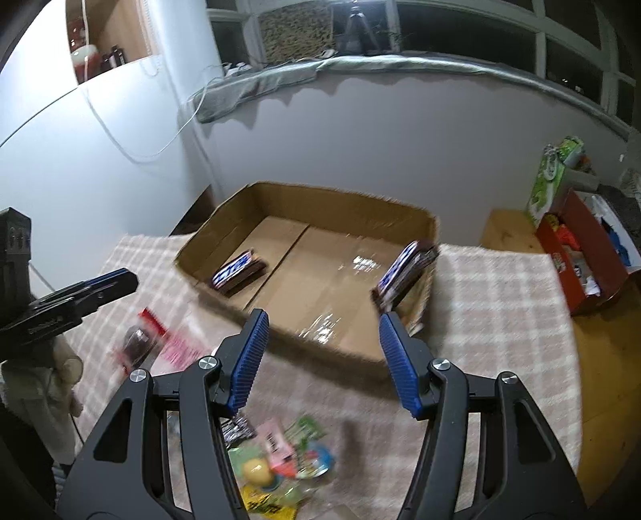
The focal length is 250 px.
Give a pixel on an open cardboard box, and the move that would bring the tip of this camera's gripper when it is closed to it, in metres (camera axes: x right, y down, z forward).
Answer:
[321, 200], offset (-0.002, -0.102, 0.174)

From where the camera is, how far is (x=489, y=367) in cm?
17.3

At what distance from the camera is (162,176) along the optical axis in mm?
584

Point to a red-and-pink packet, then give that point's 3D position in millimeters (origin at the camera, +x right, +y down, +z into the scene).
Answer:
[156,340], at (-194, 103, 230)

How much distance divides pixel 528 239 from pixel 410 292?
2.063 feet

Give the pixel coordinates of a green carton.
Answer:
(549,180)

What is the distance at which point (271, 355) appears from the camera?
0.226 m

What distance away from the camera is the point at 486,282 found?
23.5 centimetres

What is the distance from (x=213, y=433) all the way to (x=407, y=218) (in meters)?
0.259

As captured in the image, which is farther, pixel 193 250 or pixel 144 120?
pixel 144 120

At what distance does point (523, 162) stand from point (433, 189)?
0.316m

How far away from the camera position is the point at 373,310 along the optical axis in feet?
0.769

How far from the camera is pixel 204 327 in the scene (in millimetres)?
219

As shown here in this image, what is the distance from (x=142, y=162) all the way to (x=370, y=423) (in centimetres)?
73.0

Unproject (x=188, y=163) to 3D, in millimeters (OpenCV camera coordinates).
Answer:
(-433, -292, 684)

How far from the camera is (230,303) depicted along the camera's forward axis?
0.644ft

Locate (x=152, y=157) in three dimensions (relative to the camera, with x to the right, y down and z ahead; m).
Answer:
(-0.472, -0.266, 0.534)

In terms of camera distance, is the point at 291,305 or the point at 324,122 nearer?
the point at 291,305

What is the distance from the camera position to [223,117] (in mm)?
616

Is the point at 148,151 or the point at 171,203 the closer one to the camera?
the point at 148,151
